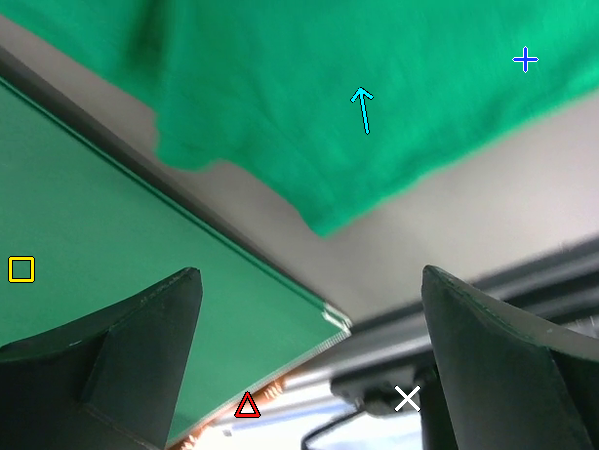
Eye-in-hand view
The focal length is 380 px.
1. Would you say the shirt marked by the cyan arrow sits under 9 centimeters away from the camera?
no
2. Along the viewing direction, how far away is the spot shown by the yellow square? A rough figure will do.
around 19 centimeters
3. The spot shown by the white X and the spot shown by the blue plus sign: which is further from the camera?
the spot shown by the white X
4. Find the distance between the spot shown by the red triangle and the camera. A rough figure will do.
around 31 centimeters
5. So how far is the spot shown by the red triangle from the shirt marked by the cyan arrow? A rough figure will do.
around 27 centimeters
